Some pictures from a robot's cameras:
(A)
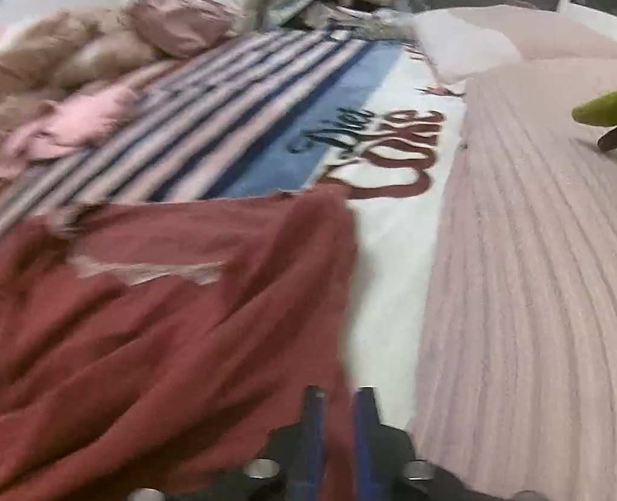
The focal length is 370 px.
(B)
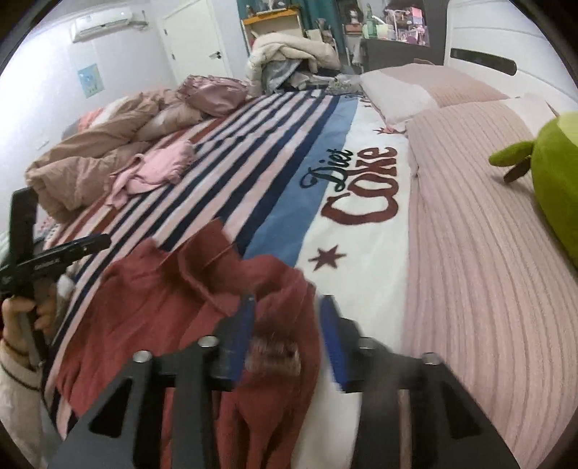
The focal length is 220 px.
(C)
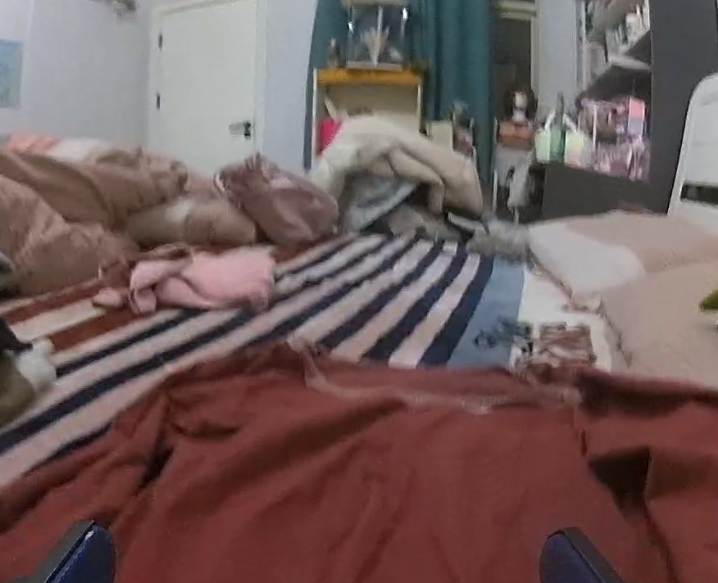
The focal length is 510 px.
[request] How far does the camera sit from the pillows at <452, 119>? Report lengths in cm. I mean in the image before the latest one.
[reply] I'd say 25.5 cm.
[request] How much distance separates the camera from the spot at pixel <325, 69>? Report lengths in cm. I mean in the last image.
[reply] Roughly 282.2 cm from the viewpoint.
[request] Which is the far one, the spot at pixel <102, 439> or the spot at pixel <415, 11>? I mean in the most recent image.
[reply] The spot at pixel <415, 11> is the farther one.
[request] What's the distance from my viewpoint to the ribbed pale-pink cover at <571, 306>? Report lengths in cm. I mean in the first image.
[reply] Roughly 12.2 cm from the viewpoint.
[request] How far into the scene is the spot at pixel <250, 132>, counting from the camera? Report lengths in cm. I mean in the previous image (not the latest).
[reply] About 57.8 cm from the camera.
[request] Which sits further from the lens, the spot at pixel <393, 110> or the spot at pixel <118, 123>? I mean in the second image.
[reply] The spot at pixel <118, 123> sits farther back.
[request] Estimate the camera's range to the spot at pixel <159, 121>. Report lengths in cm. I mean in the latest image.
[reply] Looks like 332.3 cm.
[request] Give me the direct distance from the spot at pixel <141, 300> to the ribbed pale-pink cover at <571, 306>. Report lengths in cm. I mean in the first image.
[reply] It comes to 24.2 cm.
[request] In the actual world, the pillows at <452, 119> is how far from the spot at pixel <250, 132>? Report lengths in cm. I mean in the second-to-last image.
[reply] I'd say 51.7 cm.
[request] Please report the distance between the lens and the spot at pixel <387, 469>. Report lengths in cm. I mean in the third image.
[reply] Approximately 31.1 cm.
